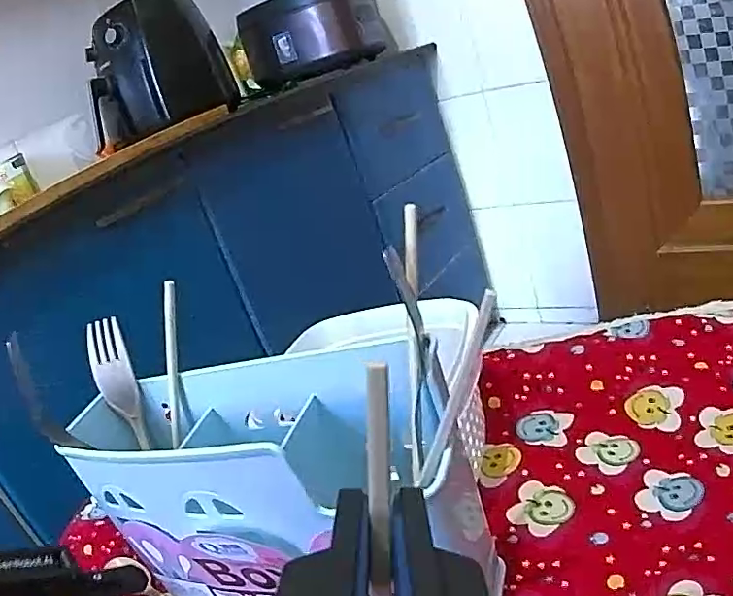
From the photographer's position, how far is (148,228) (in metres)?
0.78

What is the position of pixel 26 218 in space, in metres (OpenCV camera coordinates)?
(-0.396, -0.101, 0.613)

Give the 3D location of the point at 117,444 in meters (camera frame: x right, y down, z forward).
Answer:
(-0.137, 0.078, 0.299)

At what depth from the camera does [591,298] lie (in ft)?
4.82

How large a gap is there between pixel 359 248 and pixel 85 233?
1.856 ft

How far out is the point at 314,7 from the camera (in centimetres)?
114.1

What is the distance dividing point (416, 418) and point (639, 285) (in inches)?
50.09

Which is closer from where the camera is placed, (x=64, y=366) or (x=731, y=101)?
(x=64, y=366)

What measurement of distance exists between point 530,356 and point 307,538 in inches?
9.59

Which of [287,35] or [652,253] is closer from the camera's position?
[287,35]

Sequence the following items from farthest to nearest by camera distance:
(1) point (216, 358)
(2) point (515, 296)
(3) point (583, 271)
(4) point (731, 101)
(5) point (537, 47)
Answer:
1. (2) point (515, 296)
2. (3) point (583, 271)
3. (5) point (537, 47)
4. (4) point (731, 101)
5. (1) point (216, 358)

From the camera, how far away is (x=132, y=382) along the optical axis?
0.975 ft

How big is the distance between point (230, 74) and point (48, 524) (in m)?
0.87

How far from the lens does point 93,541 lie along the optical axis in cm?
41.0

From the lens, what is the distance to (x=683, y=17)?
1.00 metres

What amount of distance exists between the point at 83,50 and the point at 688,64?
4.299 ft

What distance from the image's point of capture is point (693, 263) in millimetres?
1231

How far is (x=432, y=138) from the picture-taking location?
1.37 meters

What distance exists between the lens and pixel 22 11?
104.8 cm

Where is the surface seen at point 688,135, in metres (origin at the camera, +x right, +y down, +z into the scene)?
(0.681, -0.362, 1.108)

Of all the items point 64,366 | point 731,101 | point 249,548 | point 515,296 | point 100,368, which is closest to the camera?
point 249,548

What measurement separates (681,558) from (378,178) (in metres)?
1.04

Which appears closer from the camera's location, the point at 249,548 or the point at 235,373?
the point at 249,548
